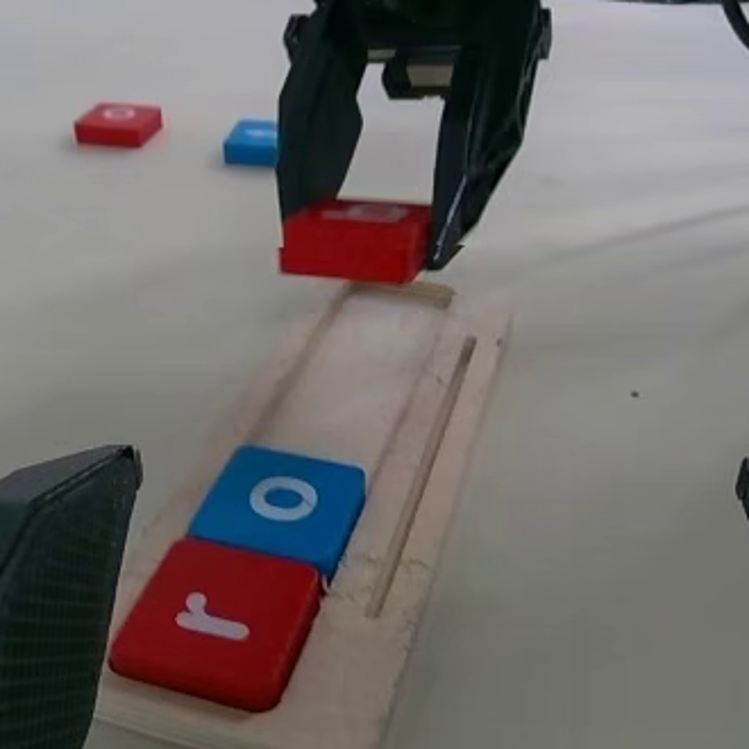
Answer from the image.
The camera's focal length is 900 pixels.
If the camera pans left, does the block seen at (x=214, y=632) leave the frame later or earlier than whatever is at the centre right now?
later

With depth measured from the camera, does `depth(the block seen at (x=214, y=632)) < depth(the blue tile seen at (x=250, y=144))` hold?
yes

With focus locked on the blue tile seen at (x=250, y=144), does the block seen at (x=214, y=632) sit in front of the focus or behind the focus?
in front of the focus

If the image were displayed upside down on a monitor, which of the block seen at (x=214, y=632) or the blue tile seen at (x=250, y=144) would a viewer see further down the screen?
the blue tile

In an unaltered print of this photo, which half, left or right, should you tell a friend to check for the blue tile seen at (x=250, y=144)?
left

